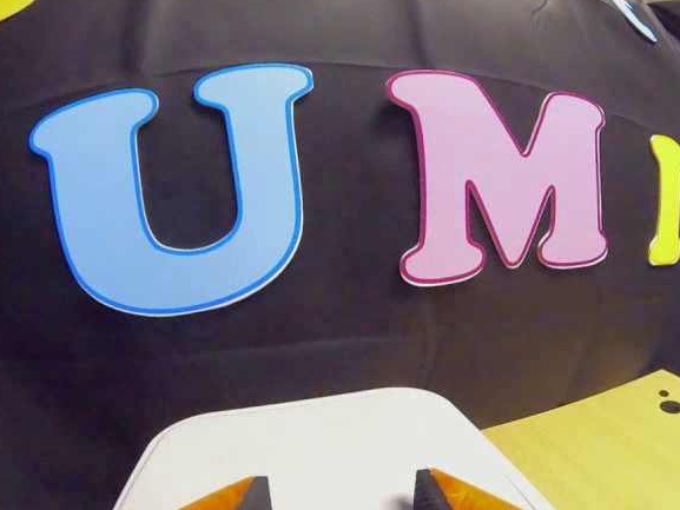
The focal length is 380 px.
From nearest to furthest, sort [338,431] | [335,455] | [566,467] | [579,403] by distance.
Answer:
[335,455] < [338,431] < [566,467] < [579,403]

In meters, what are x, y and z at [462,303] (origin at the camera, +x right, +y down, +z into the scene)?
(0.165, 0.069, 0.484)

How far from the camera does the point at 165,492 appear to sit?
146mm

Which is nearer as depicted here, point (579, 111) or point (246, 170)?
point (246, 170)

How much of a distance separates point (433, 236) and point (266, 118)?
9.71 inches

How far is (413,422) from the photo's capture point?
0.209 meters

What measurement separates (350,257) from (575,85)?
0.470 m

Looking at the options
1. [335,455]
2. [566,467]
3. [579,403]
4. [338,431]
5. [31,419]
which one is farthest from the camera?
[579,403]

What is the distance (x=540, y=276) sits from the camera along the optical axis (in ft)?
1.625

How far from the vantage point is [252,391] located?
45.3 cm

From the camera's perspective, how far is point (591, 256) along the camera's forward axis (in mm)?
500

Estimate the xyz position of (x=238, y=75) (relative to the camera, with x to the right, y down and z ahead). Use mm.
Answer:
(-110, -234, 370)

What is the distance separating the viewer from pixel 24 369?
0.368m

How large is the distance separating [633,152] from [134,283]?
0.775 m

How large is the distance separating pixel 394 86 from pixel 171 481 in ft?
1.533

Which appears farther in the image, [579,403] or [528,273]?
[579,403]

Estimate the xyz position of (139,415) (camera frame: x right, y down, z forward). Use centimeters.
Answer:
(-28.5, 24.0, 42.8)

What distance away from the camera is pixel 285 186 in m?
0.401

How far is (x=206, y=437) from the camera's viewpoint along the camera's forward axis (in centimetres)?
20.5

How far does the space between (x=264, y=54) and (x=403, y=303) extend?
38.5 centimetres

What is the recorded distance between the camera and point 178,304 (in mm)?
401

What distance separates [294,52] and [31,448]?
2.405ft
